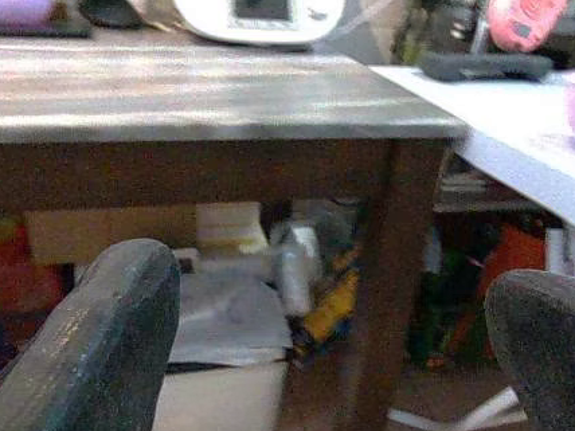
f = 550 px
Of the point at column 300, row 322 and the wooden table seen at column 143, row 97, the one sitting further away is the point at column 300, row 322.
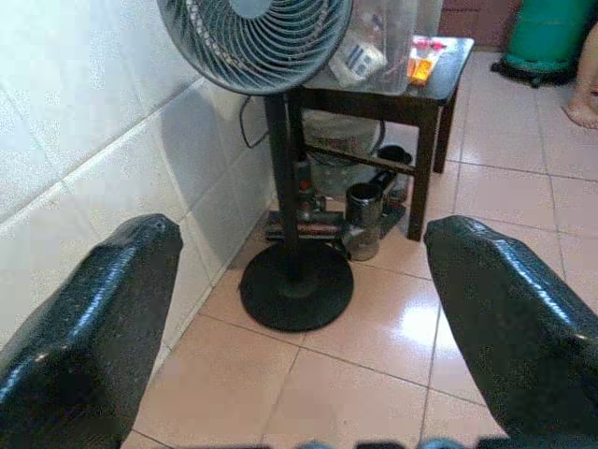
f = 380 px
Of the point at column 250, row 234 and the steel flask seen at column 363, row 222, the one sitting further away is the point at column 250, row 234.
